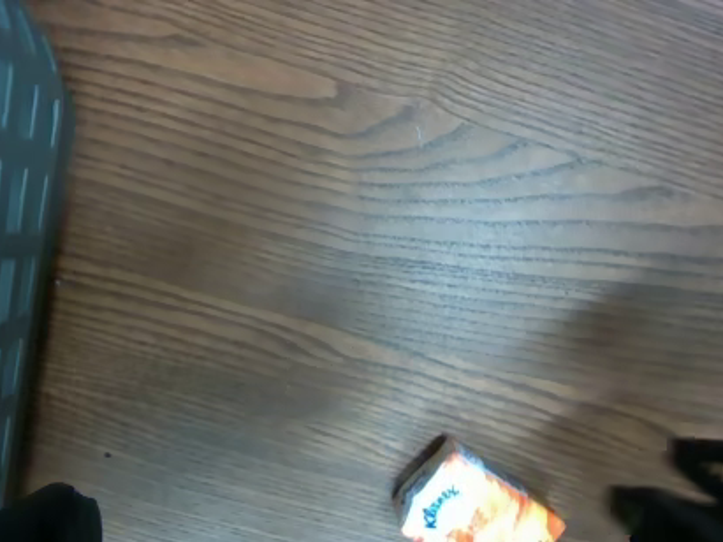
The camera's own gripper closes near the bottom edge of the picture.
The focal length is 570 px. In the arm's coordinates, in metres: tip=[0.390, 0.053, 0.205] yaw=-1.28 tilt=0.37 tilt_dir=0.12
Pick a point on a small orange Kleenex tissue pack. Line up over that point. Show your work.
Small orange Kleenex tissue pack: pixel (472, 516)
Where the gripper would land: (332, 346)
Error right in the image ≈ 0.072 m
Error up in the image ≈ -0.084 m
Image right, in the arm's axes = (cos(yaw), sin(yaw)) = (cos(-1.28), sin(-1.28)) = (0.287, -0.958)
Image up, in the arm's axes = (-sin(yaw), cos(yaw)) = (0.958, 0.287)
Move = error right × image right + error up × image up = 0.072 × (0.287, -0.958) + (-0.084) × (0.958, 0.287) = (-0.060, -0.093) m
Target = tip + move = (0.390, 0.053) + (-0.060, -0.093) = (0.330, -0.040) m
Distance to move = √((-0.060)² + (-0.093)²) = 0.111 m
Lined up already (within 0.02 m)? 0.111 ≥ 0.02, so no
